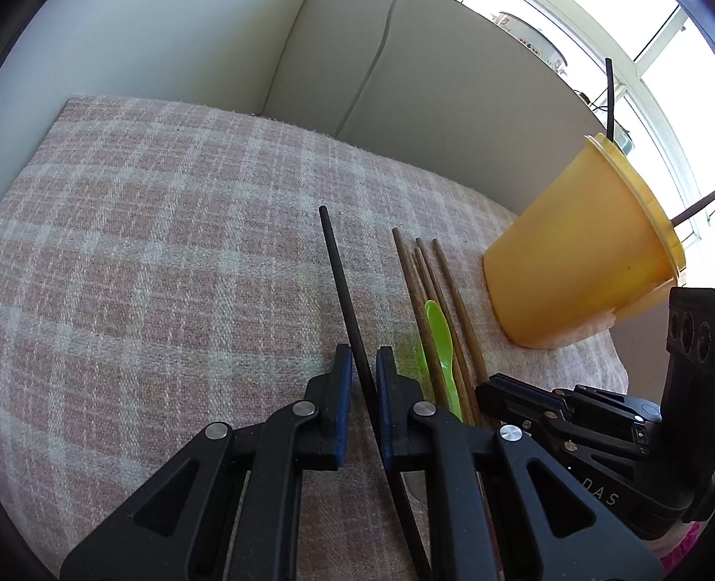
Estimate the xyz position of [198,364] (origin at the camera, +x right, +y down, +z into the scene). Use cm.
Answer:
(-5.8, 2.7, 8.9)

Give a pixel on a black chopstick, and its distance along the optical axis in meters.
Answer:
(344,292), 0.125 meters

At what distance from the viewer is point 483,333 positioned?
0.164 meters

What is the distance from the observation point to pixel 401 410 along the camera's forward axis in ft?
0.252

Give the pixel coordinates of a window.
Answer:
[657, 86]

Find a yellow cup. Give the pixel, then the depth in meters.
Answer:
(588, 250), 0.123 meters

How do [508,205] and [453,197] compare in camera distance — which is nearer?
[453,197]

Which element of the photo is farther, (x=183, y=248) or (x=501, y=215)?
(x=501, y=215)

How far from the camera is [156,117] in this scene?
127mm

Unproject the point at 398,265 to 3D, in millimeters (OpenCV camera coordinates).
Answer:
(23, -14, 158)

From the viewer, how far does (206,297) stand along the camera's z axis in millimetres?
102

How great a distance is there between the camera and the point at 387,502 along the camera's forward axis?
3.66 inches

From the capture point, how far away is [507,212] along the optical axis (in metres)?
0.285

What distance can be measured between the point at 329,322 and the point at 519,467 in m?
0.093

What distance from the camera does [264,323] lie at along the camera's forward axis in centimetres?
10.8

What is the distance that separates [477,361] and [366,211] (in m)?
0.113

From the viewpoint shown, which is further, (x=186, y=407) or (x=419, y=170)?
(x=419, y=170)

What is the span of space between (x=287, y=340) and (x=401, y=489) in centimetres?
8.0

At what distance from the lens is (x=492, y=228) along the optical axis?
0.789 ft

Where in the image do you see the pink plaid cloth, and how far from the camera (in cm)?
(177, 250), 10.4 cm

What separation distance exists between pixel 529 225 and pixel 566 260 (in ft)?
0.142
